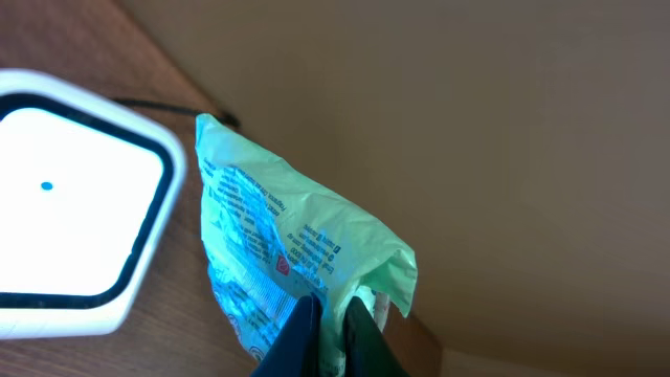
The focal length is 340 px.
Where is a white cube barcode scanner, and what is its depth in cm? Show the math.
Pixel: (94, 161)
Edges: (93, 93), (93, 334)
Apparent span = 334 - 93 = 241 px
True span: about 11.3 cm
Depth = focal length * true span / apparent span = 340 * 11.3 / 241 = 15.9 cm
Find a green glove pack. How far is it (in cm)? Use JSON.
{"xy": [294, 241], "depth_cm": 10.0}
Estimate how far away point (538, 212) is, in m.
0.270
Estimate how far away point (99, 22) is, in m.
0.229
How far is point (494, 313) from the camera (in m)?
0.466
